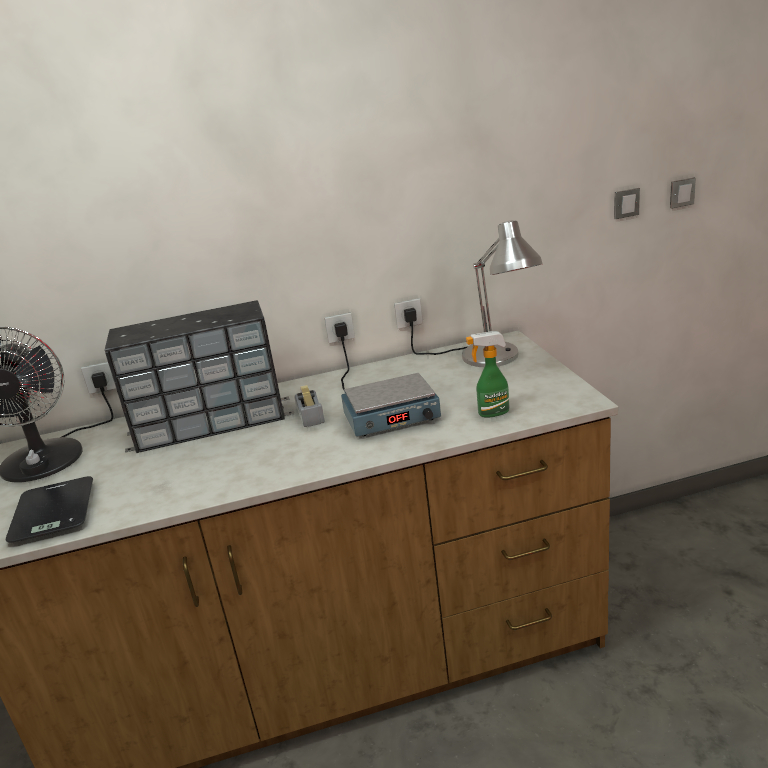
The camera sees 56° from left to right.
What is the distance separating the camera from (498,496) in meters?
1.869

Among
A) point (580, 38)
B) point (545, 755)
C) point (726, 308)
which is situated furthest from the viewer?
point (726, 308)

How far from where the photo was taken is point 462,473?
181.1 centimetres

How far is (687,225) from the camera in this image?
7.858 ft

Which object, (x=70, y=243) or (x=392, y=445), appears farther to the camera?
(x=70, y=243)

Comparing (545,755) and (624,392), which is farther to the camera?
(624,392)

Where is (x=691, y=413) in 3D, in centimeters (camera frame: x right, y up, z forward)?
(114.9, -11.0, 271.4)

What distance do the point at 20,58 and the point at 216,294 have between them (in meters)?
0.738

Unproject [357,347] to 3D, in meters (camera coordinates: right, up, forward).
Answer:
(-0.082, 0.114, 2.260)

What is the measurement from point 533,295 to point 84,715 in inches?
68.55

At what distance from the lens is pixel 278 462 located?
5.867ft

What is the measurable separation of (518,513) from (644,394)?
0.973 metres

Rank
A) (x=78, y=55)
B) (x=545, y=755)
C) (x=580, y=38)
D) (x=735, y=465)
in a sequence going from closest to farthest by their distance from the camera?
(x=78, y=55) → (x=545, y=755) → (x=580, y=38) → (x=735, y=465)

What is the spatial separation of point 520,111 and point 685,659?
168.0 cm

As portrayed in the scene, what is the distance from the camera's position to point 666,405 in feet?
8.753

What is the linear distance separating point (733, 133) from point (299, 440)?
1.685 m

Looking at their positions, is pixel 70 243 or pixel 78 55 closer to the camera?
pixel 78 55

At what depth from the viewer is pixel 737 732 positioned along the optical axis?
191.7 cm

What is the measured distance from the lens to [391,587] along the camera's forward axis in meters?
1.894

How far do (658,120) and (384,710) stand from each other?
195.1 cm

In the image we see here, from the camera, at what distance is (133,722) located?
1.848 m

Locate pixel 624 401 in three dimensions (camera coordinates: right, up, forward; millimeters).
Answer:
(865, -63, 2611)

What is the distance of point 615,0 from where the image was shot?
2.051 meters
